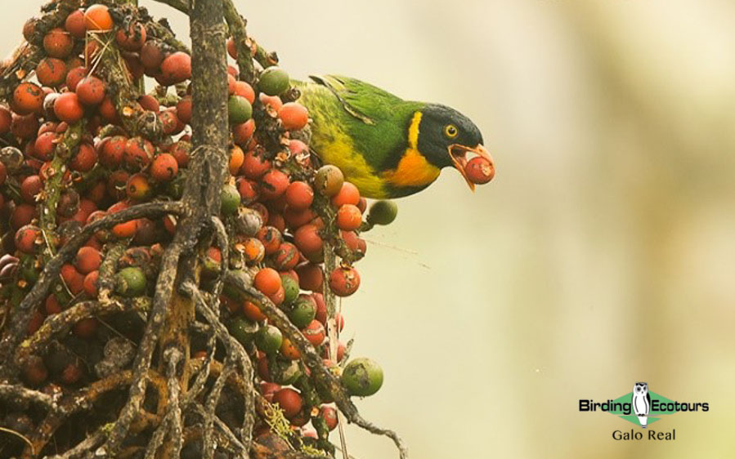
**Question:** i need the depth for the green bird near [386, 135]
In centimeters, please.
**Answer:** 91.5 cm

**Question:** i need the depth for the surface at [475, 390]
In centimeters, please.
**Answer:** 121.7 cm

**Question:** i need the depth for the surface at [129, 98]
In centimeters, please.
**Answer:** 75.3 cm

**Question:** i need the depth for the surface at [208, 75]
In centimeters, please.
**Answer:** 73.5 cm

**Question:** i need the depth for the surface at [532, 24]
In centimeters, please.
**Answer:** 127.4 cm

